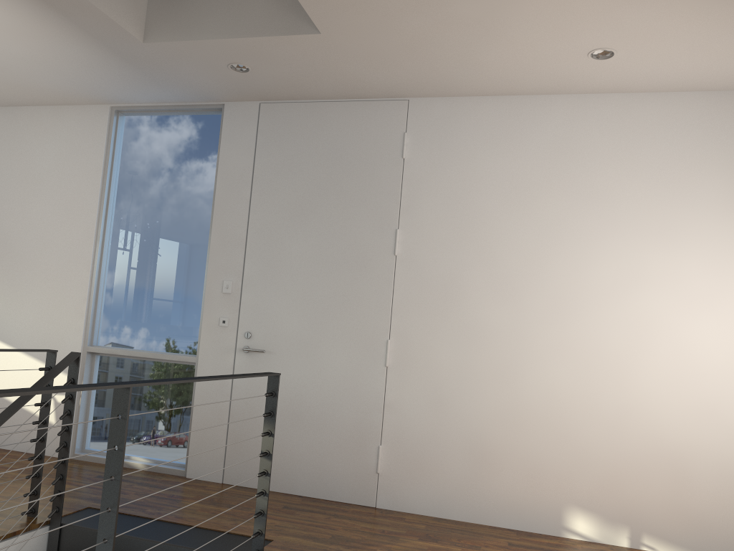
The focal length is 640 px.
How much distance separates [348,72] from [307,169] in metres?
0.61

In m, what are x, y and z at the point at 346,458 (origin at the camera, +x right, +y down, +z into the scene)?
(-0.11, 0.88, 3.37)

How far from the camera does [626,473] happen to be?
3.01 m

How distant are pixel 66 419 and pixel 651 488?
104 inches

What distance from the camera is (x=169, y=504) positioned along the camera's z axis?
305 cm

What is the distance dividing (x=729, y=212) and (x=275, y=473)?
2.64m

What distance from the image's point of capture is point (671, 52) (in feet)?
8.93

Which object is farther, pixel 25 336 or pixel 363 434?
pixel 25 336

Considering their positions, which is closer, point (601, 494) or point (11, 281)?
point (601, 494)

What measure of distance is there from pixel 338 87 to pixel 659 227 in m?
1.79

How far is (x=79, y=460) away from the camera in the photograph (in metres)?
3.81

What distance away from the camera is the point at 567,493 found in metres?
3.07

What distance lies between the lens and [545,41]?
2.72m

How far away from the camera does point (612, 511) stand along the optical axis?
3.01m

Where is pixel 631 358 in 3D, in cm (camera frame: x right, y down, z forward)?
(127, 32, 305)

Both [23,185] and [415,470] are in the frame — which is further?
[23,185]

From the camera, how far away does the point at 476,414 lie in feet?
10.6

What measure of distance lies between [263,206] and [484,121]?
1314mm

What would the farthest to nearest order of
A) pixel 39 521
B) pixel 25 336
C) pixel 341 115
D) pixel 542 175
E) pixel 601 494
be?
pixel 25 336
pixel 341 115
pixel 542 175
pixel 601 494
pixel 39 521

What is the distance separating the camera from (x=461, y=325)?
328cm

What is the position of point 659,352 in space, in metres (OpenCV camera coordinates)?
(1.39, 0.29, 3.02)

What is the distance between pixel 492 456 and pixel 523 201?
1.30 meters

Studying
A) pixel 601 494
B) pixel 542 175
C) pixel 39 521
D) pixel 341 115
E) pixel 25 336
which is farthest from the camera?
pixel 25 336
